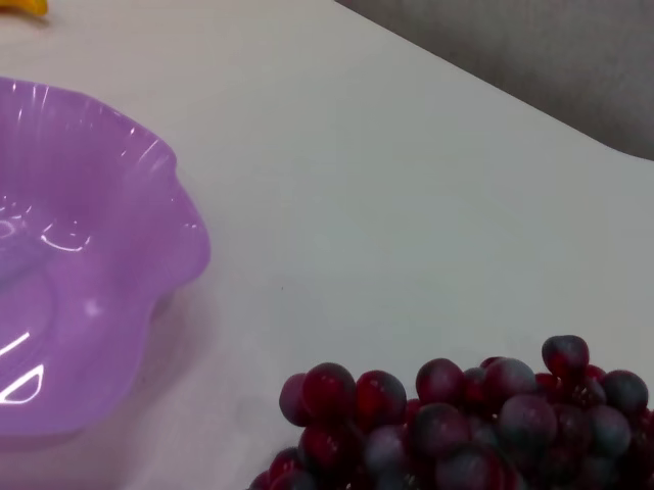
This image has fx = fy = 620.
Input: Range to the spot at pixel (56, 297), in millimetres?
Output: 282 millimetres
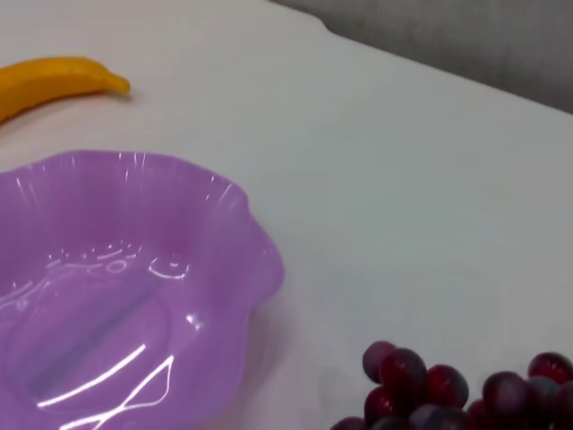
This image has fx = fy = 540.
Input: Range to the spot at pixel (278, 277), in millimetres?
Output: 273 millimetres
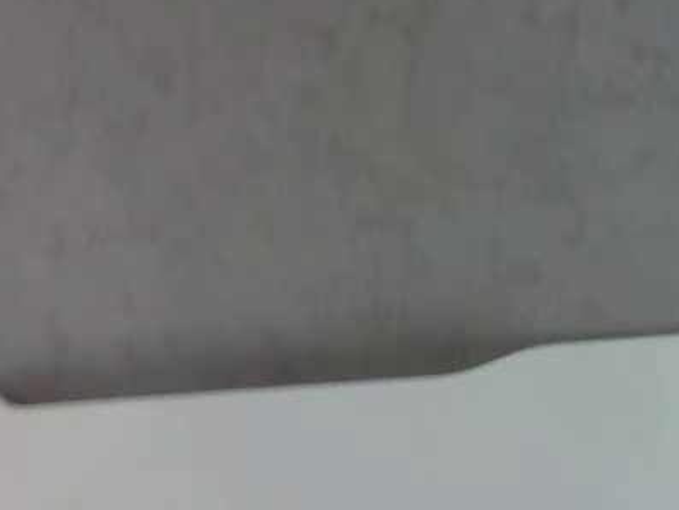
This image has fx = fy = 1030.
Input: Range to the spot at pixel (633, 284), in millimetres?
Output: 518 millimetres
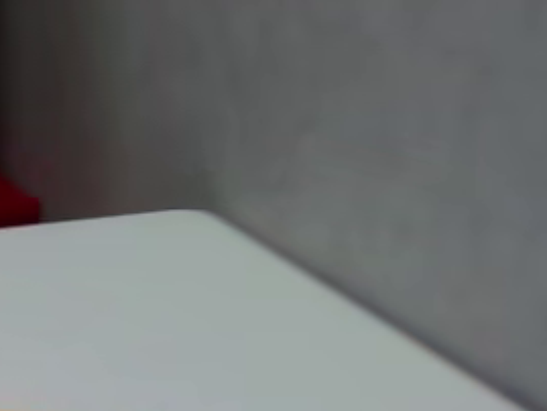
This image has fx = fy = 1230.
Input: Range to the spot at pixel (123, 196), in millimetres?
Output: 1164 millimetres
